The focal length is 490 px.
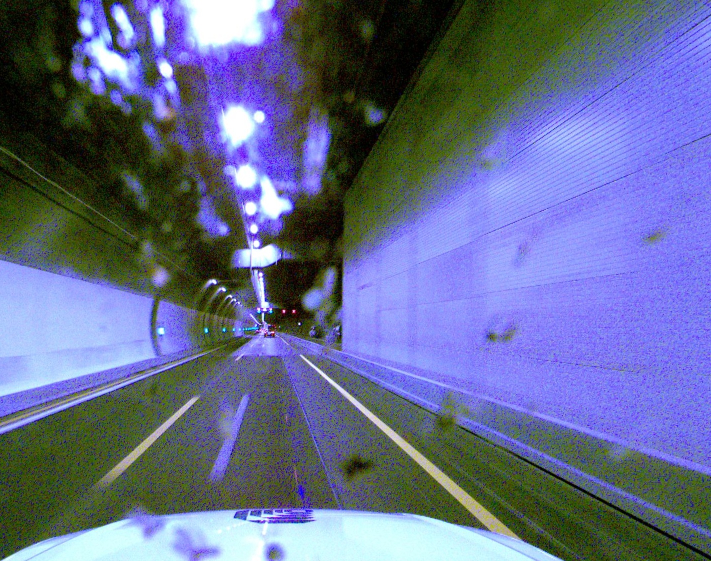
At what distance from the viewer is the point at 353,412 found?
8.40m

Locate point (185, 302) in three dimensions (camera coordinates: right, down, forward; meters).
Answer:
(-11.98, 1.49, 32.18)

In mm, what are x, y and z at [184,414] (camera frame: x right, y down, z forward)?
(-3072, 2353, 8080)

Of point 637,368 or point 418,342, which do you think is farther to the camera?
point 418,342

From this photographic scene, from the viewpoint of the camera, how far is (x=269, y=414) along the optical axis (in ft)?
26.6

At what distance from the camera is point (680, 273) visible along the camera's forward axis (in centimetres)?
501

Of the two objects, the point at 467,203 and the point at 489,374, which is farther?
the point at 467,203

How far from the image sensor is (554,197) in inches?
278

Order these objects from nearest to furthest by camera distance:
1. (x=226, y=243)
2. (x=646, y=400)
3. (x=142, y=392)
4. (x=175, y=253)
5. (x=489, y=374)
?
(x=646, y=400)
(x=489, y=374)
(x=142, y=392)
(x=175, y=253)
(x=226, y=243)

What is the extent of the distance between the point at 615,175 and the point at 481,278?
3.41 meters

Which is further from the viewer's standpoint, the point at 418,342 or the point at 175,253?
the point at 175,253

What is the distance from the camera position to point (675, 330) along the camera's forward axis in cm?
500

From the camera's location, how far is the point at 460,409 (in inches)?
300

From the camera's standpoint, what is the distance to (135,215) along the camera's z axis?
50.7 feet

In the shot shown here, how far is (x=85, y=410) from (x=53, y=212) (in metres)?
5.32

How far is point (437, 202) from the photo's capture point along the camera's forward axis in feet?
38.0

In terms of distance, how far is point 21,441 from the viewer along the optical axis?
592cm

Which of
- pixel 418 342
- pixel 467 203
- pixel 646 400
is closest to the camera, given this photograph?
pixel 646 400

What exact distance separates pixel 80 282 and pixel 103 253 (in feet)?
4.57

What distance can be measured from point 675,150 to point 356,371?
12.1 m

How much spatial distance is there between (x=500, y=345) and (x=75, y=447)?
258 inches

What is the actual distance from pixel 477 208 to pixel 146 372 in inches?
482

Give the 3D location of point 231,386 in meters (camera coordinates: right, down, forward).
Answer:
(-3.29, 2.73, 12.15)
